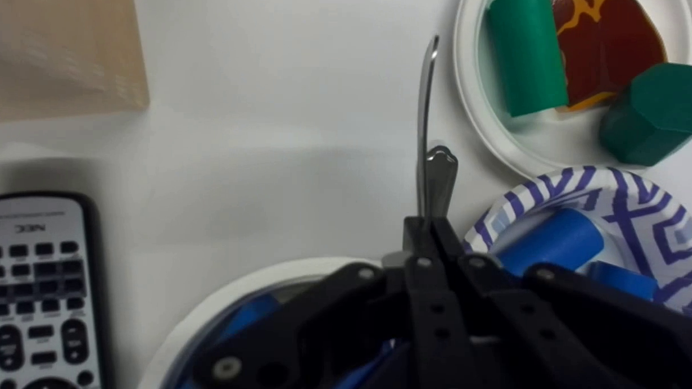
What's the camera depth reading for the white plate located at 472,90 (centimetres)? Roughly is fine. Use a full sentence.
The photo places the white plate located at 472,90 at a depth of 22 centimetres.
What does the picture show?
A black gripper reaches over a white table with a remote control, dishes holding colored blocks, and a cardboard-colored object.
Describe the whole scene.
A black gripper with thin metal tips is over a white surface. On the right are a white plate with green blocks and a reddish-brown item, and a patterned bowl with blue blocks. A remote control and a tan, box-like object are on the left, and another round container with blue contents sits at the bottom, partly hidden by the gripper.
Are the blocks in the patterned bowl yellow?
No, the blocks in the patterned bowl are blue.
